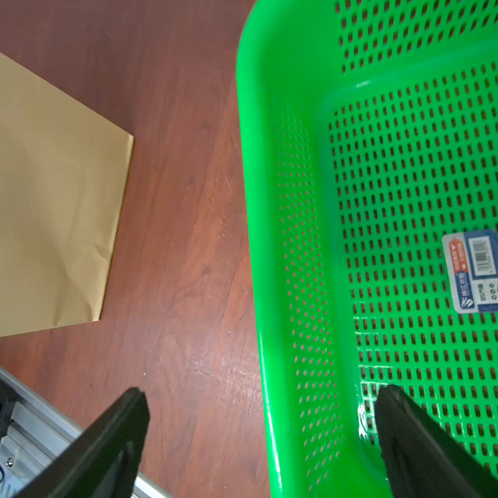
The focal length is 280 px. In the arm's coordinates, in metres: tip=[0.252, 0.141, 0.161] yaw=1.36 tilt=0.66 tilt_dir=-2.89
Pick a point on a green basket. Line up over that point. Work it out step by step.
Green basket: at (254, 172)
Going straight down, the gripper lands at: (314, 345)
Gap right in the image: about -0.027 m
Gap up in the image: about 0.098 m
Image right, in the arm's axes = (cos(yaw), sin(yaw)) = (cos(1.36), sin(1.36)) = (0.209, 0.978)
Image up, in the arm's axes = (-sin(yaw), cos(yaw)) = (-0.978, 0.209)
Move = gap right * image right + gap up * image up = -0.027 * (0.209, 0.978) + 0.098 * (-0.978, 0.209) = (-0.101, -0.006) m
Goal = tip + move = (0.252, 0.141) + (-0.101, -0.006) = (0.151, 0.135) m
Length of the move = sqrt((-0.101)^2 + (-0.006)^2) = 0.101 m
Lined up before the move (within 0.02 m)? 0.101 >= 0.02, so no
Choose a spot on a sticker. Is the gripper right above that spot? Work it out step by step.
Sticker: at (478, 271)
Going straight down, the gripper lands at: (314, 345)
Gap right in the image: about 0.110 m
Gap up in the image: about 0.047 m
Image right, in the arm's axes = (cos(yaw), sin(yaw)) = (cos(1.36), sin(1.36)) = (0.209, 0.978)
Image up, in the arm's axes = (-sin(yaw), cos(yaw)) = (-0.978, 0.209)
Move = gap right * image right + gap up * image up = 0.110 * (0.209, 0.978) + 0.047 * (-0.978, 0.209) = (-0.023, 0.117) m
Goal = tip + move = (0.252, 0.141) + (-0.023, 0.117) = (0.229, 0.258) m
Length of the move = sqrt((-0.023)^2 + 0.117^2) = 0.119 m
Lined up (within 0.02 m)? 0.119 >= 0.02, so no
